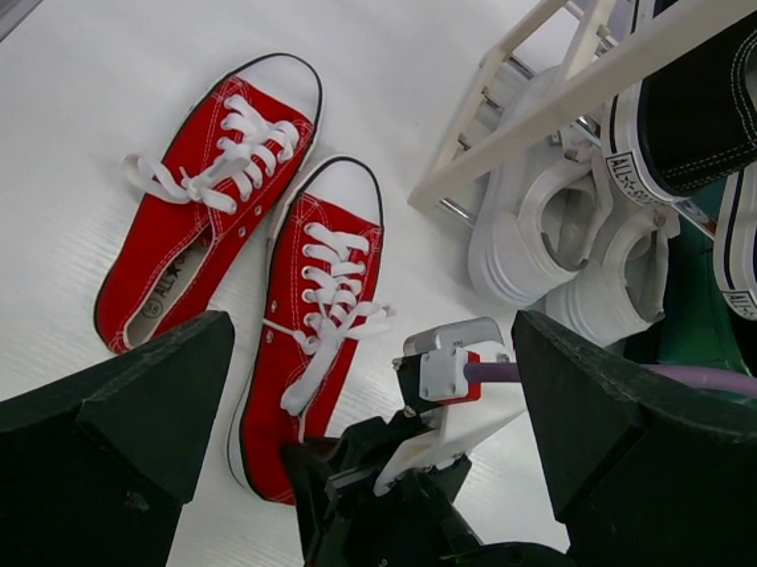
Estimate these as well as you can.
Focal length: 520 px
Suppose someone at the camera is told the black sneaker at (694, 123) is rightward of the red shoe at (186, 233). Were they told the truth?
yes
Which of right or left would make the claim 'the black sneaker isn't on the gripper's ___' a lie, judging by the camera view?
right
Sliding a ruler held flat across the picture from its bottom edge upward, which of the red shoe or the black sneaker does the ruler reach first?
the red shoe
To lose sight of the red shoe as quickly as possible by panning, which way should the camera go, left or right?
right
